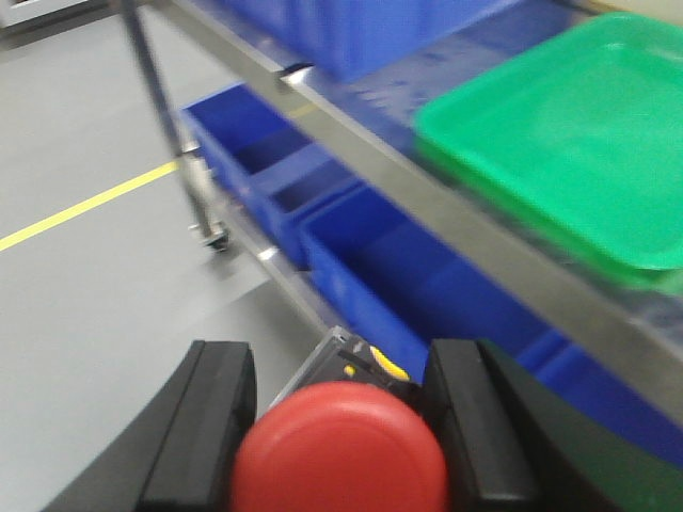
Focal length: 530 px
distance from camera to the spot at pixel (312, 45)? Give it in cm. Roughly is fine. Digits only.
58
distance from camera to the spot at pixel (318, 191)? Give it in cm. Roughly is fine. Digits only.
118
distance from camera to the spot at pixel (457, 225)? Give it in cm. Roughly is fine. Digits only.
44
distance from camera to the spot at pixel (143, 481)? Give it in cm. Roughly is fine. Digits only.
7
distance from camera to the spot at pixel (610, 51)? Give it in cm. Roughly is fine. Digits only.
59
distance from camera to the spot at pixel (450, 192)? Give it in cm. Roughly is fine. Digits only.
43
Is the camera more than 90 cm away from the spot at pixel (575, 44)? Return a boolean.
False
